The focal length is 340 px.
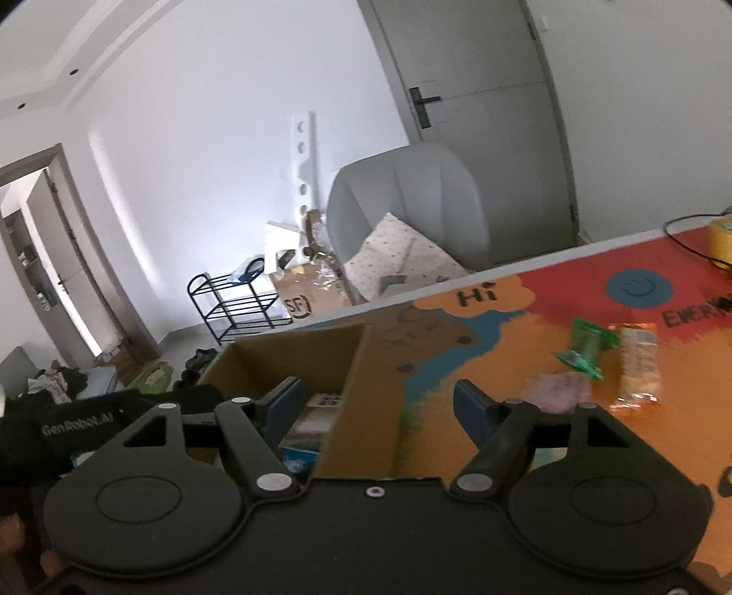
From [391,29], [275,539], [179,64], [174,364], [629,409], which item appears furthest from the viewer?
[174,364]

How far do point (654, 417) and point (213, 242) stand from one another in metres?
2.373

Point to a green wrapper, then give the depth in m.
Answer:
(586, 350), 0.258 m

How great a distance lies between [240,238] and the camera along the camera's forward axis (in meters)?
2.061

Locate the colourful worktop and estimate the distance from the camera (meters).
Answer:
(503,330), 0.370 meters

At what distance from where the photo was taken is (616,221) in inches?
50.30

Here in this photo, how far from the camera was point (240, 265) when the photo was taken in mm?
1999

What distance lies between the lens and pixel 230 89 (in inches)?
62.84

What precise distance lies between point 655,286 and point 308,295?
169.7cm

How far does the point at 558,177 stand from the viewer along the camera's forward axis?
1.671m

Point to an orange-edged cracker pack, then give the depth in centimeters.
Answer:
(638,366), 22.1 centimeters

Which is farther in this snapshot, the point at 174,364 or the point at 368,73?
the point at 174,364

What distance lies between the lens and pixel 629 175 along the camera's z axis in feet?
3.419

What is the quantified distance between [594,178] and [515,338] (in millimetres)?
1535

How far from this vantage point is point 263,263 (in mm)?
1922

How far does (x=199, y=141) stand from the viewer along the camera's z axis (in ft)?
5.796

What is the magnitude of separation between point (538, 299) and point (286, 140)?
1767mm

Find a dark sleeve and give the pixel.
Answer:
(83, 426)

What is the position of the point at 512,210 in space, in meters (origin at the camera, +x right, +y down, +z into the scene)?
(0.791, -0.531, 1.816)

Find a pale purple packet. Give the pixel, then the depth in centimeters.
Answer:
(558, 392), 23.8 centimeters

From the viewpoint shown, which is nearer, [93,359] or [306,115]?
[306,115]

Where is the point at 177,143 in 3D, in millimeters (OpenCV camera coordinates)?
(-1281, -1028, 1778)
